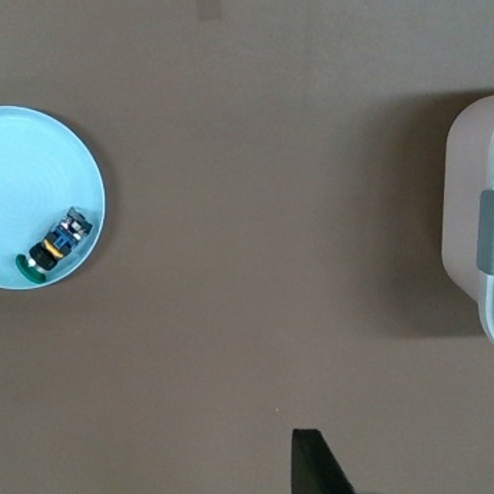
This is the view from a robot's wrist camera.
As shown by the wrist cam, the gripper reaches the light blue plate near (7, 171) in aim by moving up.
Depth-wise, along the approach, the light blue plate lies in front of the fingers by 40.7 cm.
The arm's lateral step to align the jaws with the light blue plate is 15.1 cm to the left.
